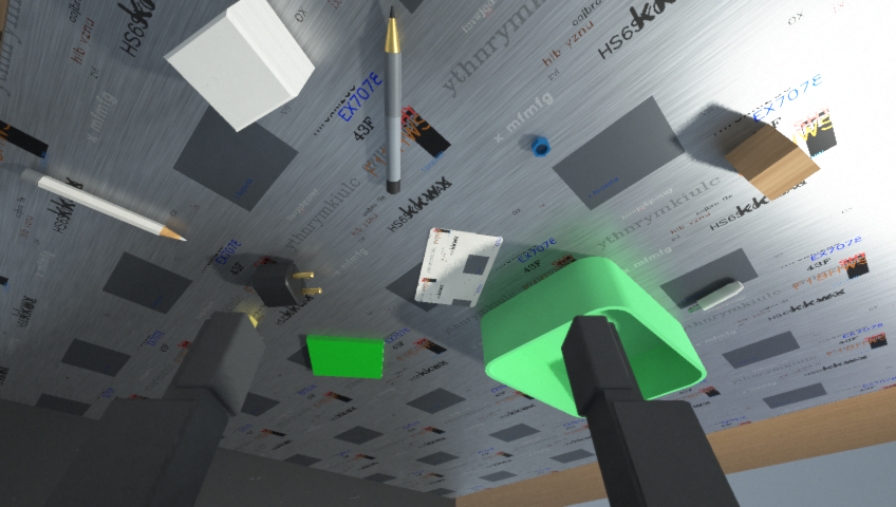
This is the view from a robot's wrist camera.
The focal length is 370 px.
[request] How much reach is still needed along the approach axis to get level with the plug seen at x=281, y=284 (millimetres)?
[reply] 113 mm.
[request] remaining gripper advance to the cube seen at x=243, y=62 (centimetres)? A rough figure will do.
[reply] 9 cm.
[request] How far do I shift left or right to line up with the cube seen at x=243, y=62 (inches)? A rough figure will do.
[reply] Left: 3 in.
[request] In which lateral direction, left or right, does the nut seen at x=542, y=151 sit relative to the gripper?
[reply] Right.
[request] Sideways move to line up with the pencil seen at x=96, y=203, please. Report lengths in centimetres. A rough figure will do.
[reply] Left: 21 cm.
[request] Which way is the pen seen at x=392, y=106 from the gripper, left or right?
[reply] Left.
